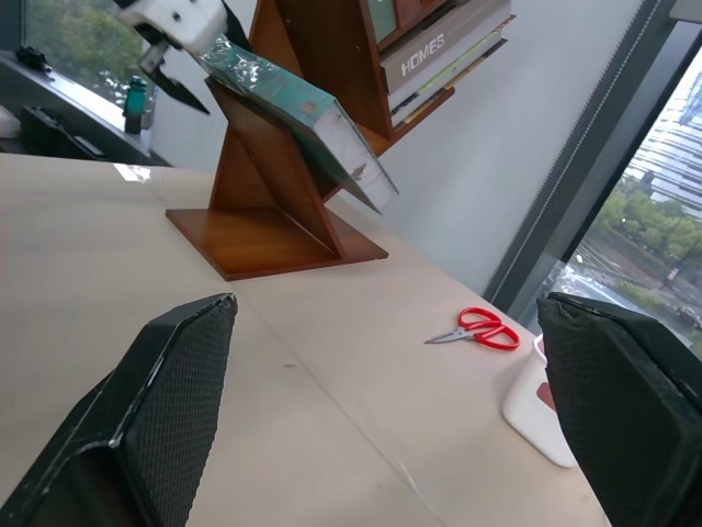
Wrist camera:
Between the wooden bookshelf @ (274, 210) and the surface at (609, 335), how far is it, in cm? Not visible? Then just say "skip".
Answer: 60.4 cm
